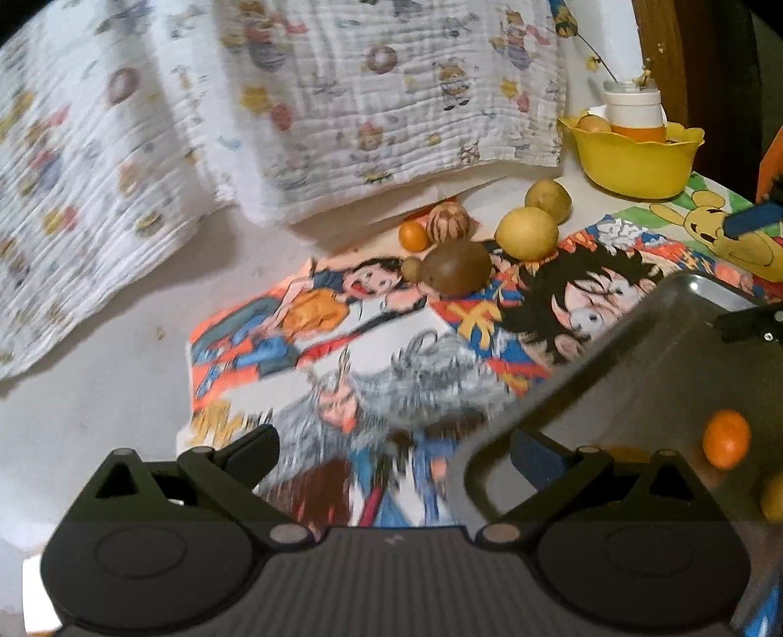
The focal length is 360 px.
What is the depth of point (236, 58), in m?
0.21
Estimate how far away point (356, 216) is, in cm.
38.9
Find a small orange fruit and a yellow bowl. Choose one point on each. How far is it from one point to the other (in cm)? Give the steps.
Small orange fruit: pixel (411, 235), depth ≈ 39.7 cm
Yellow bowl: pixel (626, 166), depth ≈ 34.8 cm
Difference in the image plane ≈ 29.0 cm
Depth difference = 39.7 - 34.8 = 4.9 cm
Straight-line distance = sqrt(difference in the image plane^2 + depth difference^2) = sqrt(29.0^2 + 4.9^2) = 29.4 cm
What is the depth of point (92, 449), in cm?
40.5
